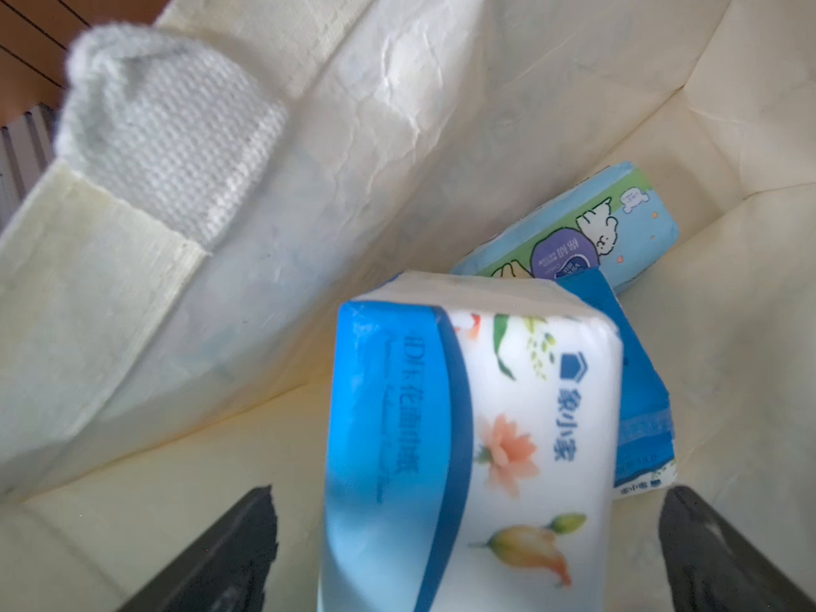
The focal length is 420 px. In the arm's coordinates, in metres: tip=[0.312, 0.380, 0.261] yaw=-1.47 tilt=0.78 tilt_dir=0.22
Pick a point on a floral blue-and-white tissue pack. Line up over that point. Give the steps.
Floral blue-and-white tissue pack: at (468, 455)
Where the gripper would land: (473, 512)
Offset right in the picture ≈ -0.001 m
Offset up in the picture ≈ 0.012 m
Picture right, in the arm's axes = (cos(yaw), sin(yaw)) = (cos(-1.47), sin(-1.47)) = (0.101, -0.995)
Picture up, in the arm's axes = (-sin(yaw), cos(yaw)) = (0.995, 0.101)
Move = offset right × picture right + offset up × picture up = -0.001 × (0.101, -0.995) + 0.012 × (0.995, 0.101) = (0.012, 0.002) m
New position = tip + move = (0.312, 0.380) + (0.012, 0.002) = (0.324, 0.382) m
Length of the move = √(0.012² + 0.002²) = 0.012 m
Lined up before the move (within 0.02 m)? 0.012 < 0.02, so yes
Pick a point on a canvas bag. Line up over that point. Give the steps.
Canvas bag: at (796, 96)
Where the gripper would land: (473, 512)
Offset right in the picture ≈ 0.175 m
Offset up in the picture ≈ 0.188 m
Picture right, in the arm's axes = (cos(yaw), sin(yaw)) = (cos(-1.47), sin(-1.47)) = (0.101, -0.995)
Picture up, in the arm's axes = (-sin(yaw), cos(yaw)) = (0.995, 0.101)
Move = offset right × picture right + offset up × picture up = 0.175 × (0.101, -0.995) + 0.188 × (0.995, 0.101) = (0.205, -0.155) m
New position = tip + move = (0.312, 0.380) + (0.205, -0.155) = (0.517, 0.225) m
Length of the move = √(0.205² + (-0.155)²) = 0.257 m
Lined up before the move (within 0.02 m)? 0.257 ≥ 0.02, so no
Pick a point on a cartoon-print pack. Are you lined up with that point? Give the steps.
Cartoon-print pack: at (584, 235)
Where the gripper would land: (473, 512)
Offset right in the picture ≈ 0.053 m
Offset up in the picture ≈ 0.123 m
Picture right, in the arm's axes = (cos(yaw), sin(yaw)) = (cos(-1.47), sin(-1.47)) = (0.101, -0.995)
Picture up, in the arm's axes = (-sin(yaw), cos(yaw)) = (0.995, 0.101)
Move = offset right × picture right + offset up × picture up = 0.053 × (0.101, -0.995) + 0.123 × (0.995, 0.101) = (0.128, -0.040) m
New position = tip + move = (0.312, 0.380) + (0.128, -0.040) = (0.440, 0.340) m
Length of the move = √(0.128² + (-0.040)²) = 0.134 m
Lined up (within 0.02 m)? 0.134 ≥ 0.02, so no
